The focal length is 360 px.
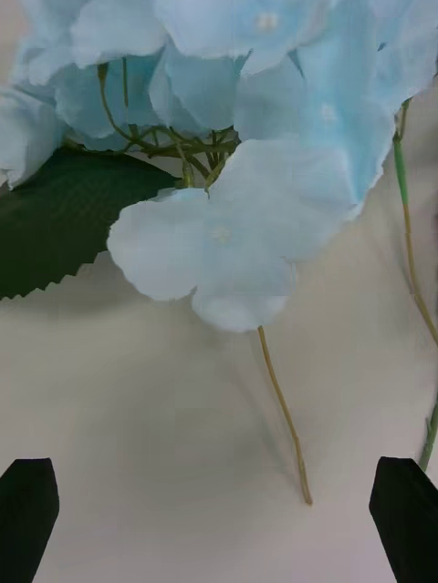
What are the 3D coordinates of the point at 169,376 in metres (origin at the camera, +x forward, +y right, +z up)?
(0.197, -0.026, -0.047)

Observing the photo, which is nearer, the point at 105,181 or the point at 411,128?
the point at 105,181

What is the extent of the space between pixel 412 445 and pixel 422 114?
255 mm

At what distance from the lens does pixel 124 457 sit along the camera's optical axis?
193mm

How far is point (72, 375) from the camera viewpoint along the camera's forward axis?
0.580 ft

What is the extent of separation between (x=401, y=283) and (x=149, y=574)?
9.91 inches

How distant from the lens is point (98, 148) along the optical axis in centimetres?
16.9

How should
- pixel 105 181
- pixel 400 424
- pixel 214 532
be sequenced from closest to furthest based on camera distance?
pixel 105 181
pixel 214 532
pixel 400 424

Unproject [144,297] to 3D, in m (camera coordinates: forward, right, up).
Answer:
(0.187, -0.038, -0.003)

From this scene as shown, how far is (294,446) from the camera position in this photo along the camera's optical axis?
0.785 feet

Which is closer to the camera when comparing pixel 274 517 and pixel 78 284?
pixel 78 284

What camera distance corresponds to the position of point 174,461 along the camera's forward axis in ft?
0.673

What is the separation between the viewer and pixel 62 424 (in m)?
0.178

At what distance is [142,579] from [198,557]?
1.37 inches

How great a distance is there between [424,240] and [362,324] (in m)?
0.083

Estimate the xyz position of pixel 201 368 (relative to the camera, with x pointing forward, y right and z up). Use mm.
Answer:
(205, -9, -44)

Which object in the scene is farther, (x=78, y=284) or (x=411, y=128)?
(x=411, y=128)

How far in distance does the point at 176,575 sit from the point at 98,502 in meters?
0.076

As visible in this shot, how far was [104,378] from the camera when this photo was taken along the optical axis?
0.183 meters

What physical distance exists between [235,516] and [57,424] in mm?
131

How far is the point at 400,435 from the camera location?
0.923 feet

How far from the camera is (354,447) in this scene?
0.263 m

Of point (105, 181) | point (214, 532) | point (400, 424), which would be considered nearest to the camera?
point (105, 181)
